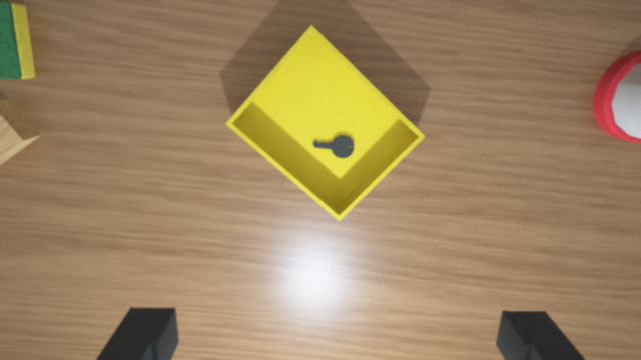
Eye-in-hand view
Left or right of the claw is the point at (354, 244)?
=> right
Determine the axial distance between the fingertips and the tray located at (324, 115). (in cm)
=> 30.7 cm
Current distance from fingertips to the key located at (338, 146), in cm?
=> 30.4 cm
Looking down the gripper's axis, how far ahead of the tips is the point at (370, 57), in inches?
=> 12.3 in
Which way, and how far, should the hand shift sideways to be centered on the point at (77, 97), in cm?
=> left 24.1 cm
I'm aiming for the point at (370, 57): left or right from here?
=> right
